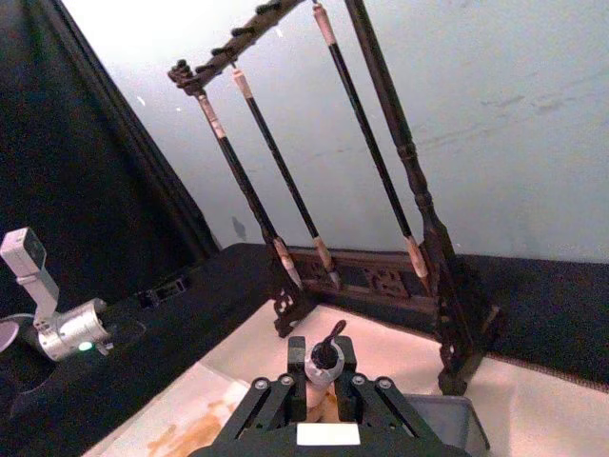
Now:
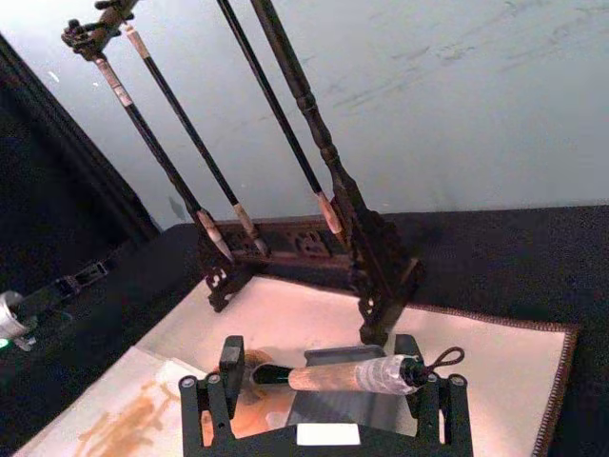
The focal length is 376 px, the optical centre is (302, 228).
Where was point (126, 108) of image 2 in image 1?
[219, 139]
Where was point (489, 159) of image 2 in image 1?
[581, 210]
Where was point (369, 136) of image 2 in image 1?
[448, 177]
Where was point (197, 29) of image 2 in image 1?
[284, 66]
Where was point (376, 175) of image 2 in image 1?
[451, 215]
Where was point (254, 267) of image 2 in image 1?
[319, 295]
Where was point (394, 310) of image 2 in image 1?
[474, 359]
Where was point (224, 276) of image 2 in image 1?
[290, 303]
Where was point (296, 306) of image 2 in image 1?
[364, 341]
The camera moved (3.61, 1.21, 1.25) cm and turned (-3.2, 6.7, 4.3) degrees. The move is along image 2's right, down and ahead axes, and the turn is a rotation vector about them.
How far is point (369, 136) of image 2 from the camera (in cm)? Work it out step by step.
In image 1: (448, 177)
Lens distortion: small
With the camera's turn undone = (448, 177) rotated by (3.2, -6.7, -4.3) degrees = (396, 149)
Shift in x = 396 - 369 = 27 px
Pixels from centre = 396 - 302 = 94 px
Depth = (focal length · move right - pixels from centre · move ahead) / shift = (376 · 3.61 - 94 · 1.25) / 27 = (1357.36 - 117.5) / 27 = 1239.86 / 27 = 45.9 cm
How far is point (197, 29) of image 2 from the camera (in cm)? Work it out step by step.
In image 1: (284, 66)
Lens distortion: small
With the camera's turn undone = (284, 66) rotated by (3.2, -6.7, -4.3) degrees = (225, 41)
Shift in x = 225 - 197 = 28 px
Pixels from centre = 225 - 302 = -77 px
Depth = (focal length · move right - pixels from centre · move ahead) / shift = (376 · 3.61 - (-77) · 1.25) / 28 = (1357.36 - (-96.25)) / 28 = 1453.61 / 28 = 51.9 cm
